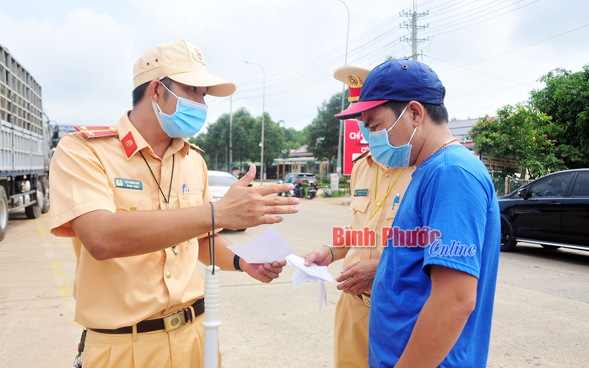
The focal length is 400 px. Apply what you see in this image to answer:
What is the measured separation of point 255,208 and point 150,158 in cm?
69

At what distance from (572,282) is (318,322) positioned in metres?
4.15

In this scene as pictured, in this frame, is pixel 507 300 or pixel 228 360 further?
pixel 507 300

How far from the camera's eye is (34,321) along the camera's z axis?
412cm

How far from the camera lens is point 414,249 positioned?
1.33 meters

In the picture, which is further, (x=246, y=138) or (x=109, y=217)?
(x=246, y=138)

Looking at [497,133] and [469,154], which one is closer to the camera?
[469,154]

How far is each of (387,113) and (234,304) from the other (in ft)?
12.0

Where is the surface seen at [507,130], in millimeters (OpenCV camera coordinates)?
(8011, -2000, 14898)

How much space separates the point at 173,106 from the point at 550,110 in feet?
61.6

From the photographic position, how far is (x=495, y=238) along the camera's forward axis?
4.33 feet

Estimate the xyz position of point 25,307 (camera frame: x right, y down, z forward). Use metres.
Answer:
(-3.05, 1.40, 4.50)

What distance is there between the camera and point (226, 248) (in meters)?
2.10

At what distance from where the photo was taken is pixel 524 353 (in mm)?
3449

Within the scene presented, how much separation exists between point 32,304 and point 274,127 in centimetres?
4763

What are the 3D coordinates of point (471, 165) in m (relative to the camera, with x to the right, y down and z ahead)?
(0.57, -0.06, 1.27)

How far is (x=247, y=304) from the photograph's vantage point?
4648 mm

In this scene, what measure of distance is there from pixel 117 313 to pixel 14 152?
9.80m

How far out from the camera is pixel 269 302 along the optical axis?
4.73 metres

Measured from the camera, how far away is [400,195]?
7.36ft

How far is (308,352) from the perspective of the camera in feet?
11.4

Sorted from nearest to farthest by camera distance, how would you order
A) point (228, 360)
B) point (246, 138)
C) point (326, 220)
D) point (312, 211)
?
point (228, 360), point (326, 220), point (312, 211), point (246, 138)

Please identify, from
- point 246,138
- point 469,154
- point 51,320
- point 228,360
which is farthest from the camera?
point 246,138
